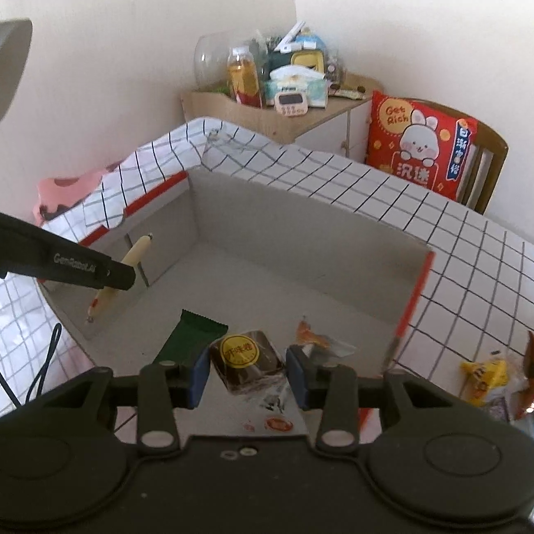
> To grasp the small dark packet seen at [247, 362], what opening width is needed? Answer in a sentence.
The breadth of the small dark packet seen at [247, 362] is about 27 mm.
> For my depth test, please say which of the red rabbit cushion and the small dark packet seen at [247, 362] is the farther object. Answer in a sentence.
Between the small dark packet seen at [247, 362] and the red rabbit cushion, the one that lies farther from the camera is the red rabbit cushion.
